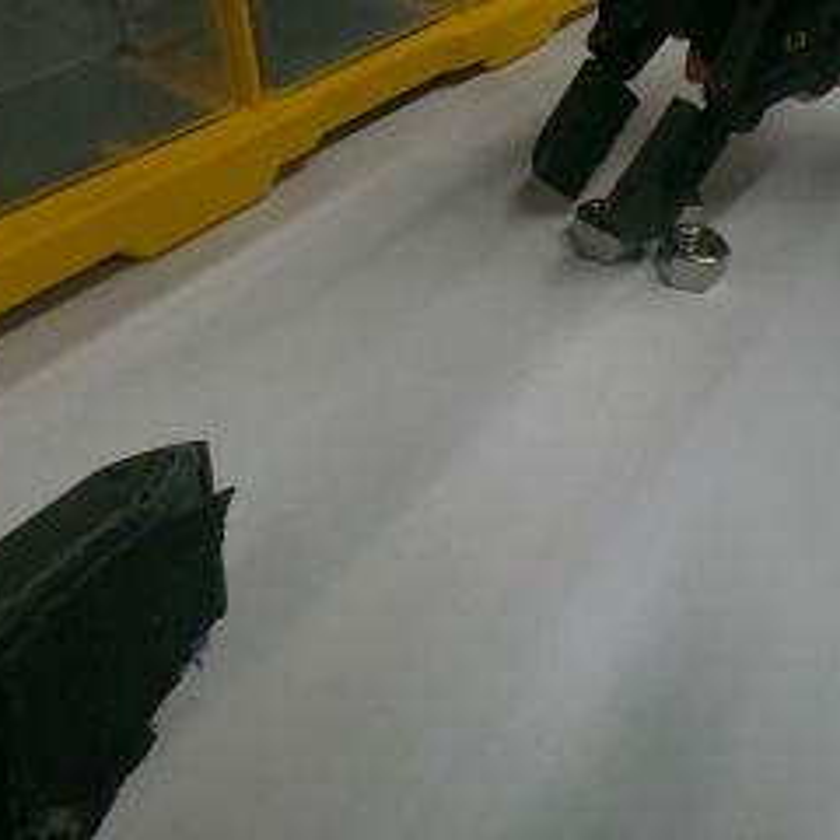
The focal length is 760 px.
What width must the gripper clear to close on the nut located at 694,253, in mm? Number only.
21
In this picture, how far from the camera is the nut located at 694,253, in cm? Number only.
24
